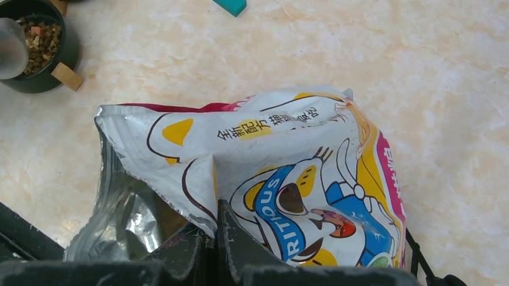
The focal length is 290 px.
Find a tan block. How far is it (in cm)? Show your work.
Pixel: (63, 74)
Edge pixels: (55, 67), (80, 86)
Span in pixels = √((80 - 55)² + (86 - 67)²) = 31 px
Physical span ≈ 4.2 cm
Depth = focal length · physical span / span in pixels = 290 · 4.2 / 31 = 39.3 cm
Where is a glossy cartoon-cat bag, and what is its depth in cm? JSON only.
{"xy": [197, 151], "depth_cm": 14.3}
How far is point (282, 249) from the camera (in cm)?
16.0
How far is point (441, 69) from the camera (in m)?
0.41
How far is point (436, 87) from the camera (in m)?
0.41
